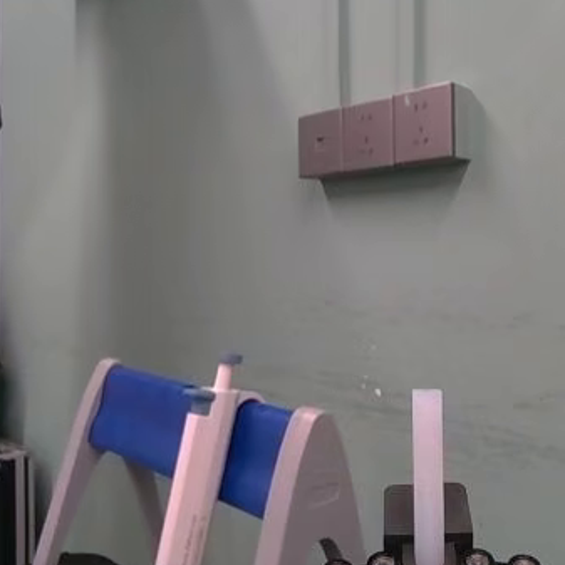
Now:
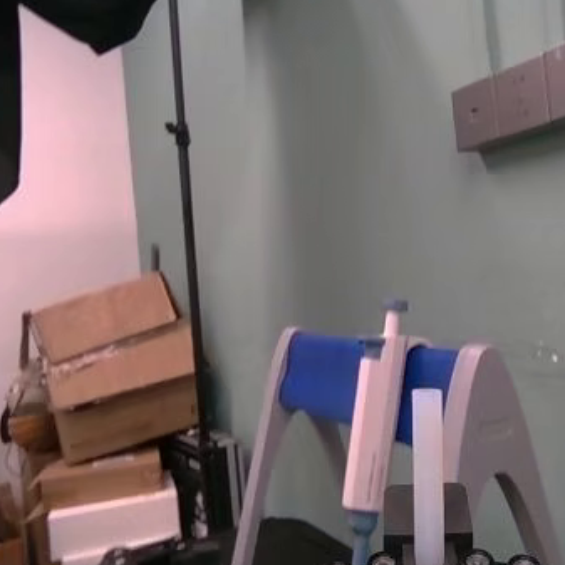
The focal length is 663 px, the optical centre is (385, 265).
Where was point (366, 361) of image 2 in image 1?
[193, 416]
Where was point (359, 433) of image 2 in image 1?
[180, 492]
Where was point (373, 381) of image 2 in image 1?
[199, 438]
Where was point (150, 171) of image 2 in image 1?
out of view
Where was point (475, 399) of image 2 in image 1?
[305, 466]
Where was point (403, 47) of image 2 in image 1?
[252, 61]
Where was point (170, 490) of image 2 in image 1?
out of view
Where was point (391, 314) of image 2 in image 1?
[224, 367]
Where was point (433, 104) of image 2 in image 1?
[278, 125]
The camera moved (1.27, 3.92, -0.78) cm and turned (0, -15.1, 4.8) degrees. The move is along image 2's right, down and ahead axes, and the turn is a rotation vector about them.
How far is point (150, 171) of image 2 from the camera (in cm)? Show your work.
Same point in image 1: out of view, so can't triangulate
Depth by eye ≈ 240.4 cm
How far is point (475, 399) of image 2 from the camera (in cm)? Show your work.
Same point in image 1: (305, 466)
Lens distortion: small
With the camera's turn undone = (305, 466) rotated by (0, 15.1, -4.8) degrees = (498, 466)
Parallax in y = 466 - 399 = 67 px
Pixels from centre = 466 - 265 = 201 px
Depth = (focal length · move down - pixels from centre · move ahead) / parallax = (663 · 3.92 - 201 · (-0.78)) / 67 = (2598.96 - (-156.78)) / 67 = 2755.74 / 67 = 41.1 cm
